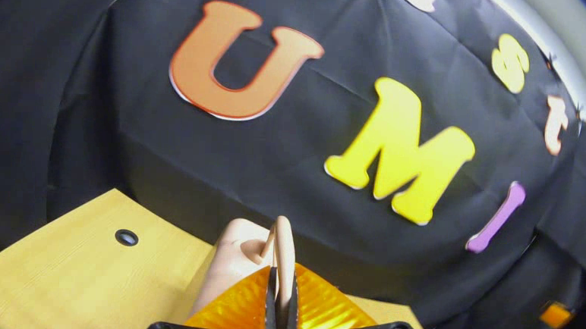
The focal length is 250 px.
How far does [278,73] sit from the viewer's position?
0.44 meters

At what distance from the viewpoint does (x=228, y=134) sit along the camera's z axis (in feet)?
1.53

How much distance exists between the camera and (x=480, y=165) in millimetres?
473

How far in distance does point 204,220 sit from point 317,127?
1.133ft

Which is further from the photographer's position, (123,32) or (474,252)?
(474,252)

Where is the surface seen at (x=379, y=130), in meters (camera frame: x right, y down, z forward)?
(0.176, -0.078, 0.463)

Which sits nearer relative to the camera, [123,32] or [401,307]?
[123,32]

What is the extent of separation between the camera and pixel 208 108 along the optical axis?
17.46 inches

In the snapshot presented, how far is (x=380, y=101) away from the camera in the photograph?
1.482ft

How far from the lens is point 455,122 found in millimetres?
440

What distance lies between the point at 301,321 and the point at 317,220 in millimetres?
458

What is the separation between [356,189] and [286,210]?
0.524ft

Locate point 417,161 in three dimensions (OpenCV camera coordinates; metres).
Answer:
(0.275, -0.006, 0.478)

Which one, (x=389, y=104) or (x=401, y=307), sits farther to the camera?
(x=401, y=307)

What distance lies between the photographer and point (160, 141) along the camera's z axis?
45.1cm

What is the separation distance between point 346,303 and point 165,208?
522 mm

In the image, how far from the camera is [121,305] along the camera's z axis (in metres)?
0.23
